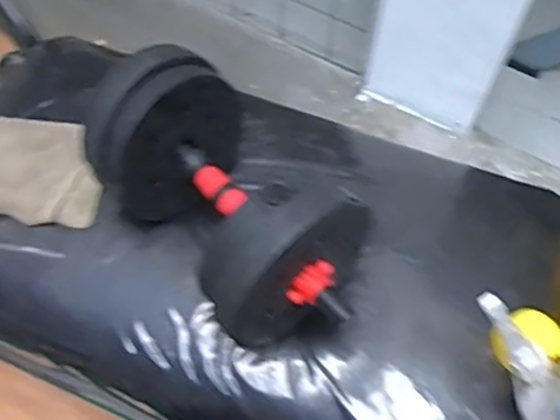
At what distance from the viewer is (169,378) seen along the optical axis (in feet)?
2.654

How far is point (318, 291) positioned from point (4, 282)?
40.9 centimetres

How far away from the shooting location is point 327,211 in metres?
0.612

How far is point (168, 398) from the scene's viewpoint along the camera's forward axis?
814 mm

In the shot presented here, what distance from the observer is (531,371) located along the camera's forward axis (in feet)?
1.981

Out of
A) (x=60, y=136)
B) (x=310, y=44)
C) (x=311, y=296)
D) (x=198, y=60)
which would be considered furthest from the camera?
(x=310, y=44)

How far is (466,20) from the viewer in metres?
1.411

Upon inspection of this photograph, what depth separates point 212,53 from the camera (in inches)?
74.30

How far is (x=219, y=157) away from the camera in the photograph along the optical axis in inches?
32.56

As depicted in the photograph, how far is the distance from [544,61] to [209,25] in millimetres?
1062

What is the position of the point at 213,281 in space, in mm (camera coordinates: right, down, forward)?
(-63, 68, 631)

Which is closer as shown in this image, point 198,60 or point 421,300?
point 198,60

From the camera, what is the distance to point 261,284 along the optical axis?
0.609 metres

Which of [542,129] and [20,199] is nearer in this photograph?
[20,199]

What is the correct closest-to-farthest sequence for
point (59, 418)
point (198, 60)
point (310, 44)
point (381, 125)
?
1. point (198, 60)
2. point (59, 418)
3. point (381, 125)
4. point (310, 44)

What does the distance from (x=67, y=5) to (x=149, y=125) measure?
1.422 metres

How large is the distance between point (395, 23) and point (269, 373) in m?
0.929

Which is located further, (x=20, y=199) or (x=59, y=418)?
(x=59, y=418)

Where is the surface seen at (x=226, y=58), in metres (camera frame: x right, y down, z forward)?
(-0.150, -0.429, 1.887)

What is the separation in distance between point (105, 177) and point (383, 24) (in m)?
1.015

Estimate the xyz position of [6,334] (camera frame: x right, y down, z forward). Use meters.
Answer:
(-0.347, 0.158, 0.834)

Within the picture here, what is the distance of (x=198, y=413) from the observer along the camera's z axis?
31.89 inches

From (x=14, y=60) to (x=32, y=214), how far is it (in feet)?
1.349
